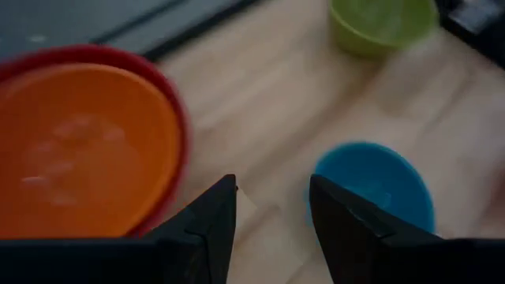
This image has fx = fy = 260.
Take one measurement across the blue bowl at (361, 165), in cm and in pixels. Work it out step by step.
True span ≈ 13.3 cm
Edges: (332, 150), (432, 203)
Span in the image = √((432 - 332)² + (203 - 150)²) = 113 px
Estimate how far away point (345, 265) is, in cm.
7.8
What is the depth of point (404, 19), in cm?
44.6
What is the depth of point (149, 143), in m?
0.284
